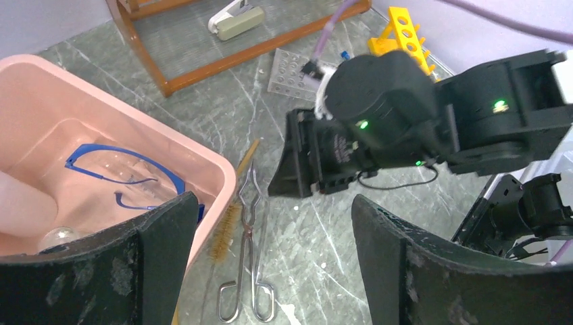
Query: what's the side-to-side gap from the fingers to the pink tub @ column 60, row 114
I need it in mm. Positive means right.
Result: -300
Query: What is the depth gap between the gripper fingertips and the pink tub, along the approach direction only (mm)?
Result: 214
